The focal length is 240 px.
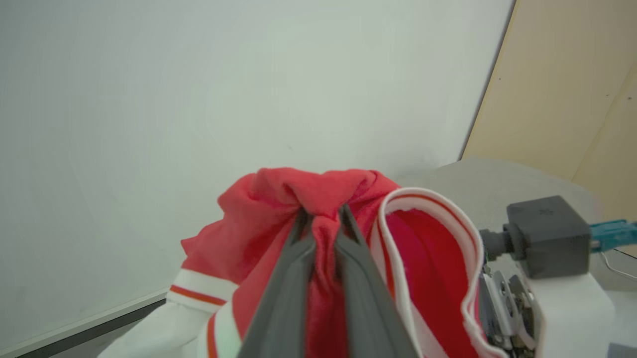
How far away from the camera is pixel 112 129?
17.60 inches

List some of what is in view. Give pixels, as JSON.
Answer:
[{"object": "clothing", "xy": [259, 219]}]

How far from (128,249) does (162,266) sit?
100mm

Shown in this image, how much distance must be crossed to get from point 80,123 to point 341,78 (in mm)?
643

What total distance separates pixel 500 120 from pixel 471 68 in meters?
0.278

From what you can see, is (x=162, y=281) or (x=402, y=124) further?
(x=402, y=124)

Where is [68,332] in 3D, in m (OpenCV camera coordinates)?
(-0.583, 0.329, 0.520)

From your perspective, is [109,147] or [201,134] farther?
[201,134]

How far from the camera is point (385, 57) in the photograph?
32.57 inches

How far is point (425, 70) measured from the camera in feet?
3.281

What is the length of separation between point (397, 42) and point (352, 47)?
227 mm

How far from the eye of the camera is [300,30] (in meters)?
0.604

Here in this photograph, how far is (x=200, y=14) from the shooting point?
46.2cm

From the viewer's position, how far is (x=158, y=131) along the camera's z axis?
19.59 inches

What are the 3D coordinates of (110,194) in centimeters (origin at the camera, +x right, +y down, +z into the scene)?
(-43.1, 0.8, 48.4)

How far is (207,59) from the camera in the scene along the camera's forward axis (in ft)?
1.651

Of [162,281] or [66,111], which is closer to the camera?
[66,111]

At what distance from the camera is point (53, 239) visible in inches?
17.58
